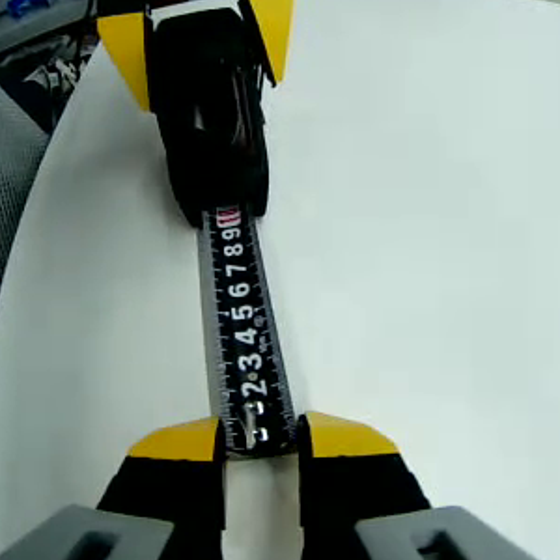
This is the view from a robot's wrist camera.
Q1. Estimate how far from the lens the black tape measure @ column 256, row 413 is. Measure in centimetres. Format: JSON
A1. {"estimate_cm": 11.4}

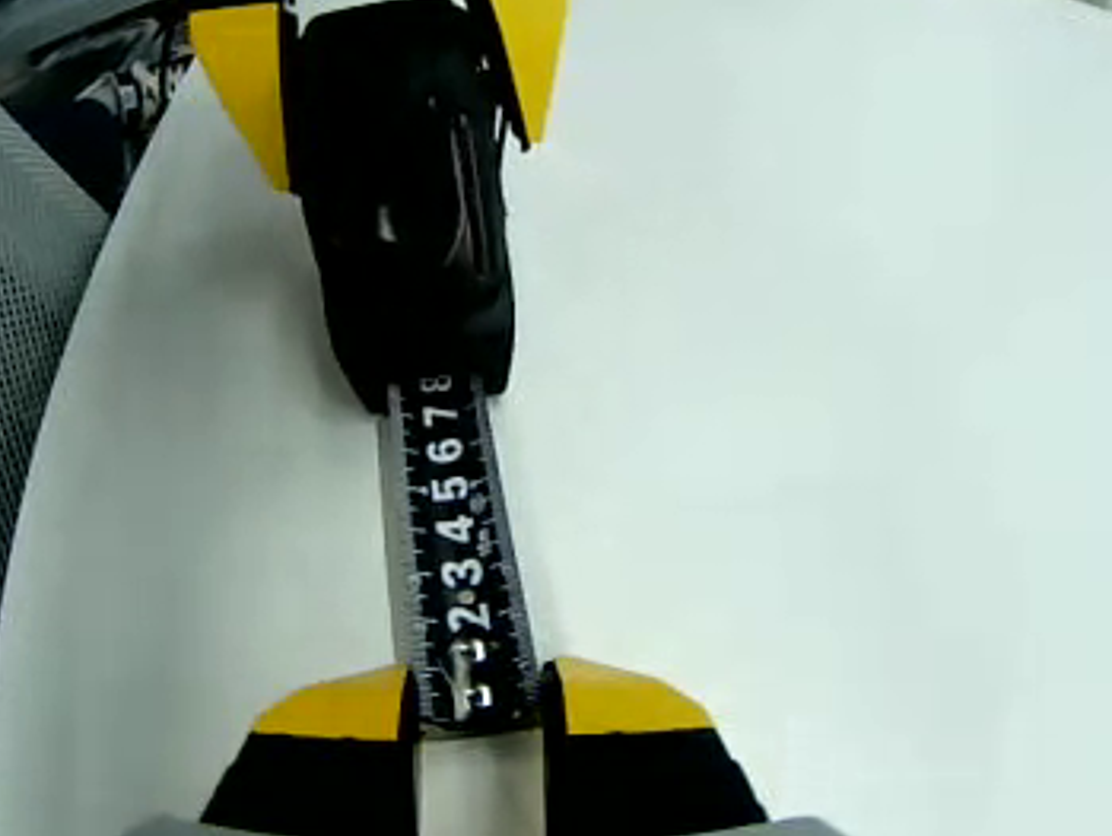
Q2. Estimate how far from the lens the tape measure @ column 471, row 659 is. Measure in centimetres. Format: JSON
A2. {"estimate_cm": 11.3}

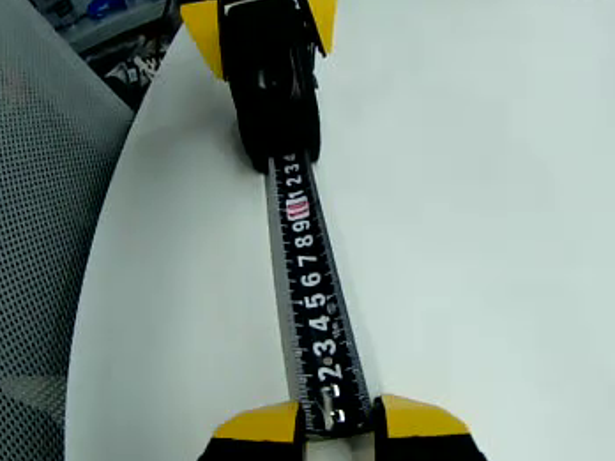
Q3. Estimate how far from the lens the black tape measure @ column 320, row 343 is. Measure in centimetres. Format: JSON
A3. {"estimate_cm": 12.9}

